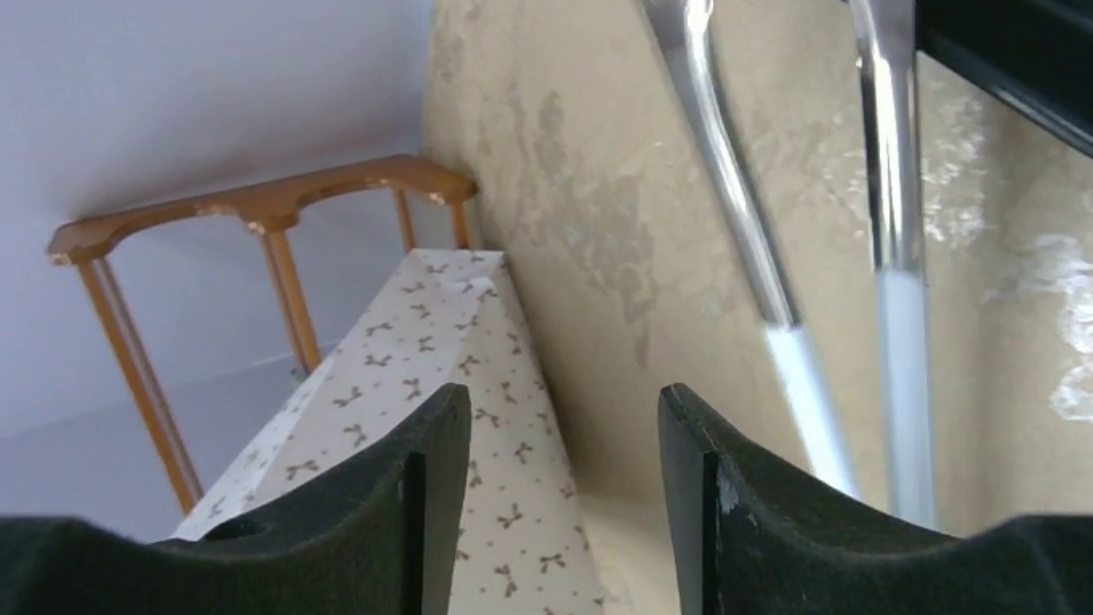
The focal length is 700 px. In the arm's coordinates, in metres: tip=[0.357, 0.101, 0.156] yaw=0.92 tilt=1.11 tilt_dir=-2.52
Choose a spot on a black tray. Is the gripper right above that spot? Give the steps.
Black tray: pixel (1080, 18)
Going straight down, the gripper lands at: (998, 244)
Offset right in the image ~ -0.001 m
Offset up in the image ~ 0.064 m
Image right, in the arm's axes = (cos(yaw), sin(yaw)) = (cos(0.92), sin(0.92)) = (0.606, 0.796)
Image up, in the arm's axes = (-sin(yaw), cos(yaw)) = (-0.796, 0.606)
Move = offset right * image right + offset up * image up = -0.001 * (0.606, 0.796) + 0.064 * (-0.796, 0.606) = (-0.052, 0.038) m
Target = tip + move = (0.357, 0.101) + (-0.052, 0.038) = (0.305, 0.139) m
Length of the move = sqrt((-0.052)**2 + 0.038**2) = 0.064 m
Lined up (within 0.02 m)? 0.064 >= 0.02, so no
